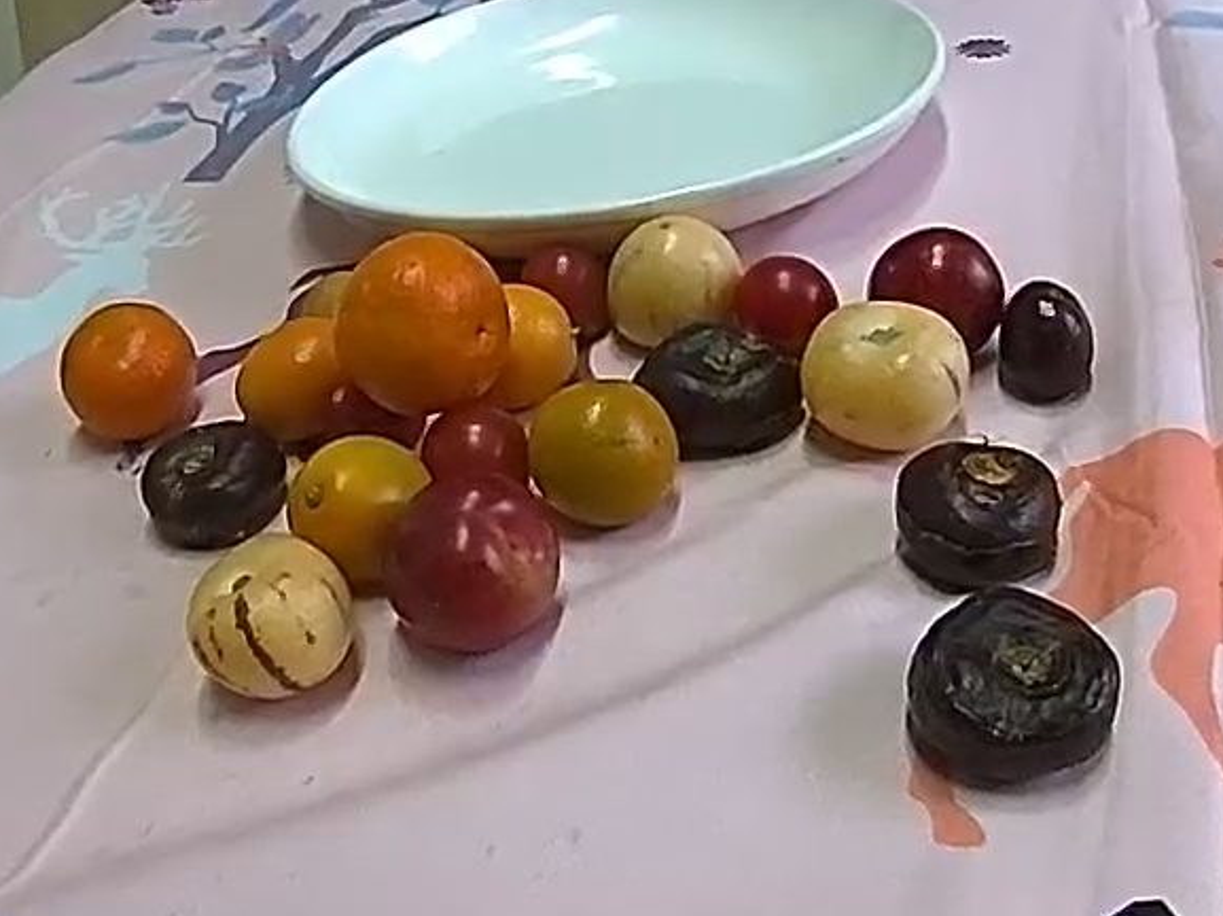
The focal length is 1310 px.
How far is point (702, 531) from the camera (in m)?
0.32
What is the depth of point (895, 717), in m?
0.26
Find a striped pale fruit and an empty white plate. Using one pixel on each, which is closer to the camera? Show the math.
Striped pale fruit: pixel (268, 613), depth ≈ 28.7 cm
Empty white plate: pixel (617, 100), depth ≈ 52.8 cm
Comparison: 28.7 < 52.8
Answer: striped pale fruit
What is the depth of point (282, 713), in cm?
30.2
